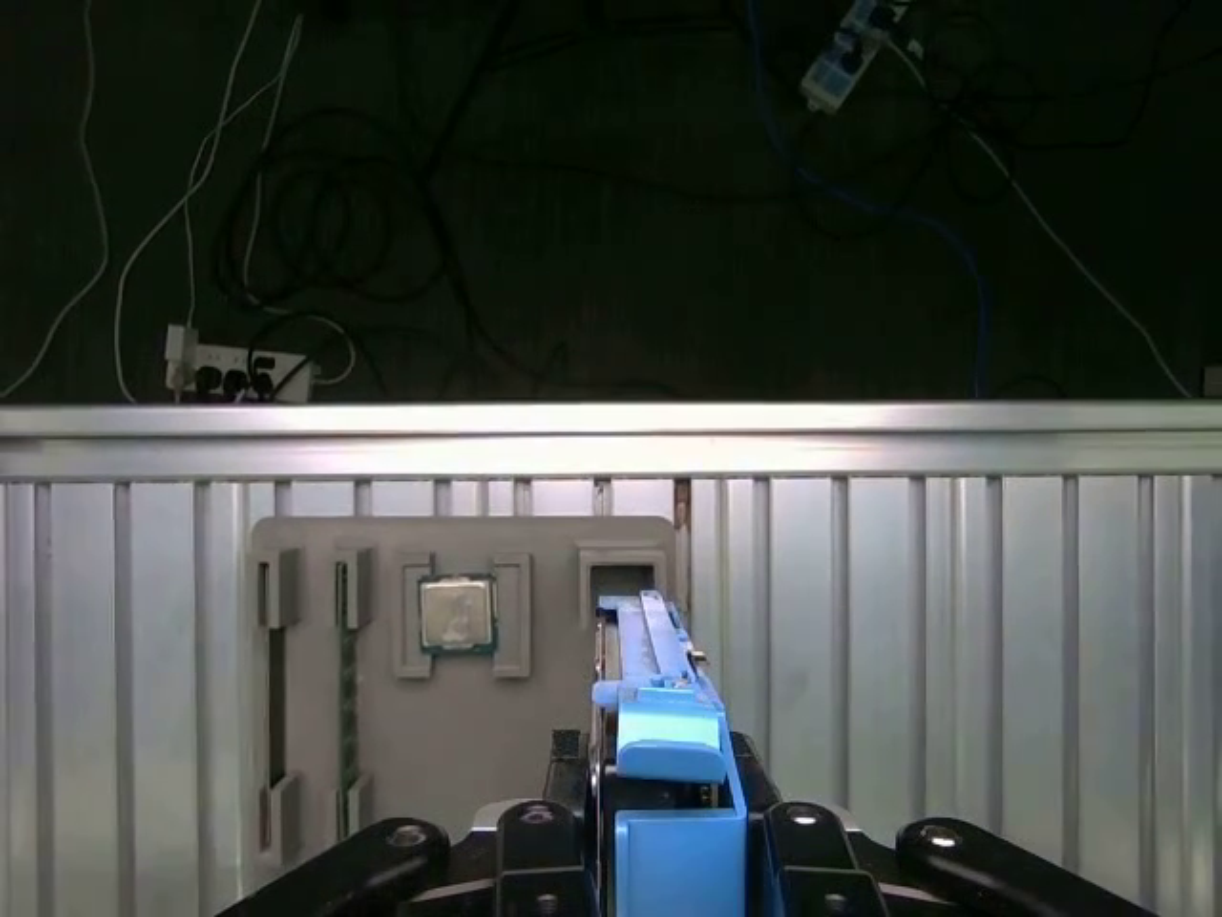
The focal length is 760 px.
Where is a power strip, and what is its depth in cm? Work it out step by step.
Pixel: (188, 354)
Opposite edges: (164, 355), (311, 390)
Size in the image = √((311 - 164)² + (390 - 355)²) = 151 px
Physical size ≈ 22.6 cm
Distance = focal length · physical size / size in the image = 760 · 22.6 / 151 = 113.7 cm
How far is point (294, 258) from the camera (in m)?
1.199
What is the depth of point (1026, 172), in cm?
123.0
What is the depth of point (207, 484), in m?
0.376
